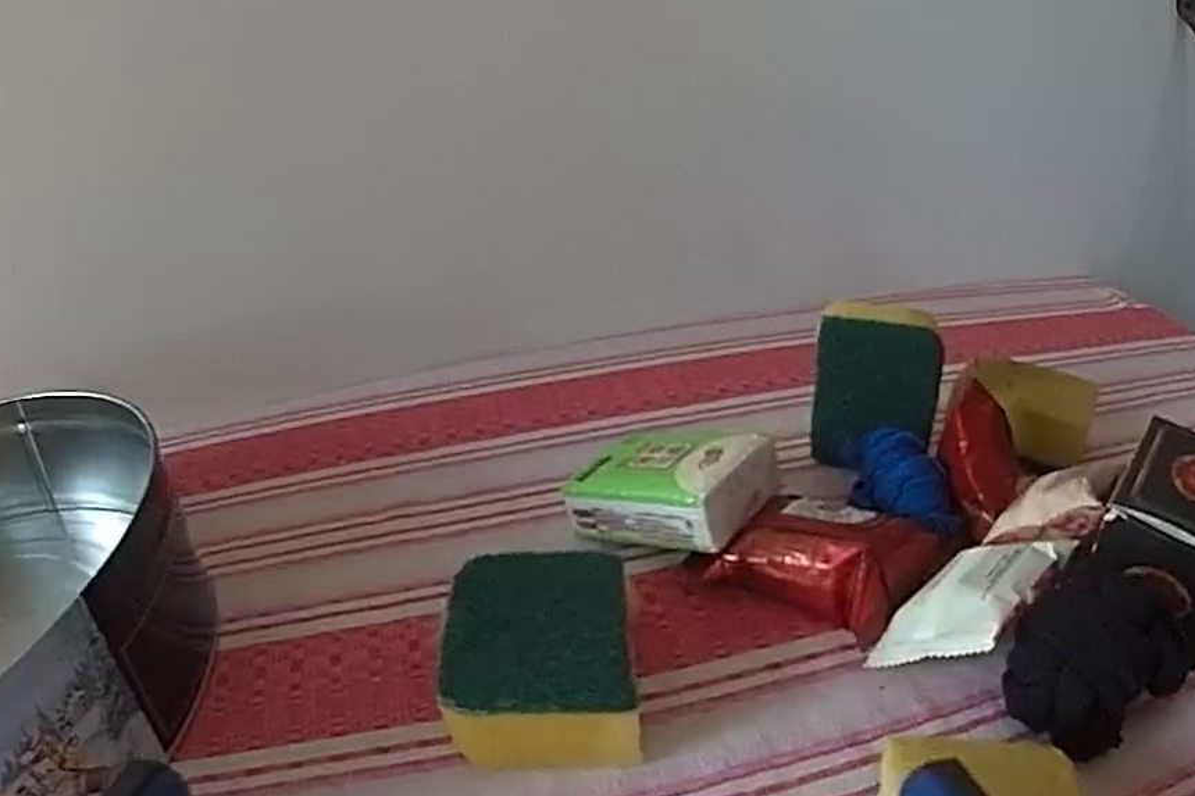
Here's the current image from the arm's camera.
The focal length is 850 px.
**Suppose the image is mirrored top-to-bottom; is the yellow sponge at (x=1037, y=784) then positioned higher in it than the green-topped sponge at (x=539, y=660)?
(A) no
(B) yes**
B

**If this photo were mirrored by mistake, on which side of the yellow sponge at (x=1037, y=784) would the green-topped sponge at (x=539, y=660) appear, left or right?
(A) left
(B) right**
B

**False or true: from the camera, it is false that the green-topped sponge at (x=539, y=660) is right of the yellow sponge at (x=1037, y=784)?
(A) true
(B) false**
A

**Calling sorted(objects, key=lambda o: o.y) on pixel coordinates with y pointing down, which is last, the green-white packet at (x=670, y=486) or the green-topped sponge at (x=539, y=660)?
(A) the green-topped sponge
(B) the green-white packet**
A

